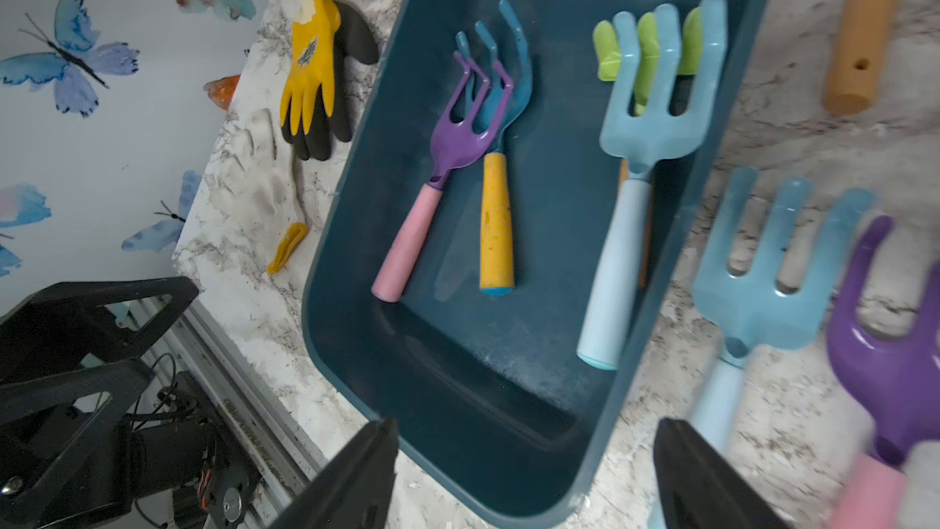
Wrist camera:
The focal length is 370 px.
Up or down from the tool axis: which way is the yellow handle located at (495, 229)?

down

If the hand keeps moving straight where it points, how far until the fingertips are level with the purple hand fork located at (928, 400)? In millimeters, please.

64 millimeters

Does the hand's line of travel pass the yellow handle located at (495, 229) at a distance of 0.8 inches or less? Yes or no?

no

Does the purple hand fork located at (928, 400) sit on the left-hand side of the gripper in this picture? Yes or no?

no

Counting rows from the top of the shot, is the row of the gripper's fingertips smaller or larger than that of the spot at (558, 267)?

larger

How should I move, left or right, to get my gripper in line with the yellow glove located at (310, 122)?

left

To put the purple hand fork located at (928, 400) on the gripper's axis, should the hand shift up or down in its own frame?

down

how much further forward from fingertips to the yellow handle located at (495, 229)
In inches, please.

7.3 inches

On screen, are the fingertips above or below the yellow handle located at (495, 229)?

below

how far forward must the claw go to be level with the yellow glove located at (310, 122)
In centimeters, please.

34.0 centimeters

